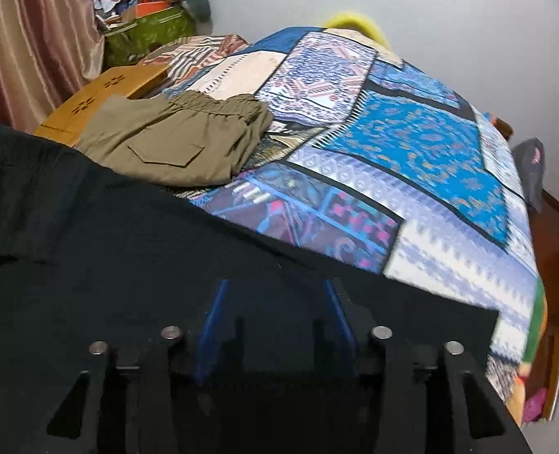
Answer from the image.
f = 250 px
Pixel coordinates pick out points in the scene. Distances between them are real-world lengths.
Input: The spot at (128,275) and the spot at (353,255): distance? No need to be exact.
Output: Straight-line distance, the spot at (128,275) to the spot at (353,255): 0.19m.
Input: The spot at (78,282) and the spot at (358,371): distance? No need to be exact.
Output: Straight-line distance, the spot at (78,282) to the spot at (358,371): 0.21m.
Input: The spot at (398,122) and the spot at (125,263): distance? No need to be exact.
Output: Straight-line distance, the spot at (398,122) to the spot at (125,263): 0.40m.
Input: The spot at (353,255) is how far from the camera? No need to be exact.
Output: Measured from the camera, the spot at (353,255) is 0.21m away.
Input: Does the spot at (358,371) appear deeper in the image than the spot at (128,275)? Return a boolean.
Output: False
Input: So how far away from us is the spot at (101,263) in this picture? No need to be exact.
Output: In this image, the depth of the spot at (101,263) is roughly 0.17m.
